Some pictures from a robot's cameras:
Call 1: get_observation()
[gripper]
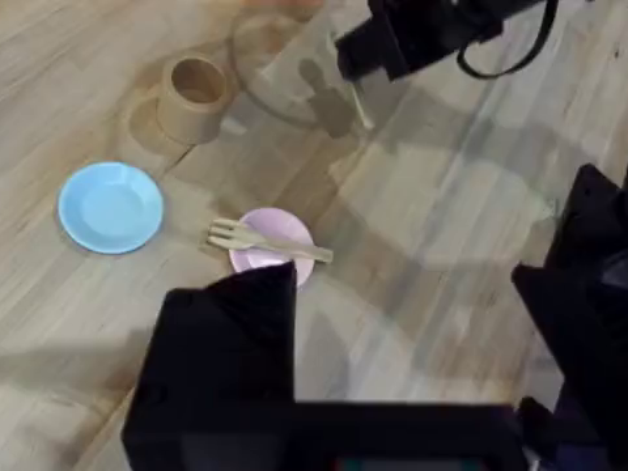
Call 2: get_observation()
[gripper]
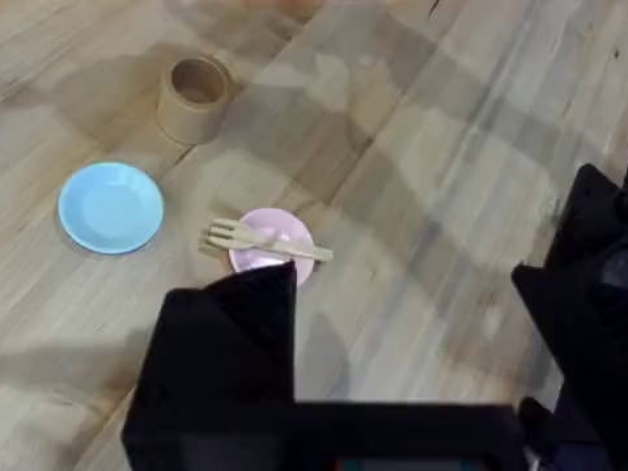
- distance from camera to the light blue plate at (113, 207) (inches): 15
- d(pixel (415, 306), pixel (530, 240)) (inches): 7
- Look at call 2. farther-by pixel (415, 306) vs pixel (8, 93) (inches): 3
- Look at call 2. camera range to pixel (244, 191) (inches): 17
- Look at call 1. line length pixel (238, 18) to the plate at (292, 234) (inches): 10
